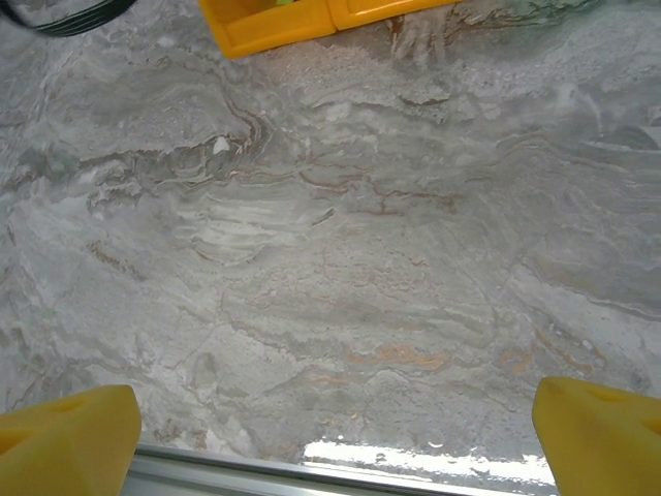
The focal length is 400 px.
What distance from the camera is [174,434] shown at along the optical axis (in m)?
0.38

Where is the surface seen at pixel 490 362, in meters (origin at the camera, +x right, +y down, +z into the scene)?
(0.103, 0.074, 0.262)

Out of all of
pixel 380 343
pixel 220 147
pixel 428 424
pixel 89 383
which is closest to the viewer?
pixel 428 424

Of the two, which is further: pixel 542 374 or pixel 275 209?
pixel 275 209

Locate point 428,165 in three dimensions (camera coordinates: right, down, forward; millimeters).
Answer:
(72, -62, 300)

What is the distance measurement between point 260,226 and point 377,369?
0.534 feet

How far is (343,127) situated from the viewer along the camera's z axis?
13.41 inches

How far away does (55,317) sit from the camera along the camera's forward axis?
503 millimetres

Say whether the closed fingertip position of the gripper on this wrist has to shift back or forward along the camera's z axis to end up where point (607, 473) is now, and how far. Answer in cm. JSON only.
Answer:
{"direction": "back", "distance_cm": 2.3}

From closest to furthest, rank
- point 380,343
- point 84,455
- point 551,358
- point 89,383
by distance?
point 84,455 → point 551,358 → point 380,343 → point 89,383

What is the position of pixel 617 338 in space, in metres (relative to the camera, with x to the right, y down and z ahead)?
(0.165, 0.052, 0.232)

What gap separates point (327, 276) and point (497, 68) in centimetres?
19.8

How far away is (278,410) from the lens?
0.33 m

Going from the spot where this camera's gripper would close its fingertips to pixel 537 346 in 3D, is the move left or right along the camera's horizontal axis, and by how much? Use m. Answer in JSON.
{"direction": "right", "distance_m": 0.127}

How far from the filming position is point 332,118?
34.7cm

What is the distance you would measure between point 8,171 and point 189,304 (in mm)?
461

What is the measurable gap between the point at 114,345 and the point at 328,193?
0.989 ft

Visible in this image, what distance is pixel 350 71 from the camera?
34.5cm

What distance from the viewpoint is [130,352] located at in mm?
428

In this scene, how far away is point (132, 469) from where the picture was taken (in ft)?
1.33

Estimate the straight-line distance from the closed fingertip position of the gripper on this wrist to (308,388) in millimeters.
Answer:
241

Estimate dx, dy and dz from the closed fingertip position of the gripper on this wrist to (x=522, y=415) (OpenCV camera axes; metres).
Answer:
(0.117, 0.069, 0.155)

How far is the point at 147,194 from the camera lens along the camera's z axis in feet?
1.48

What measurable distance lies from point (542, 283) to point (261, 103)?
0.29m

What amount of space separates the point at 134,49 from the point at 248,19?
23.9 cm

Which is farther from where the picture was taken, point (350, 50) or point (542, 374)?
point (350, 50)
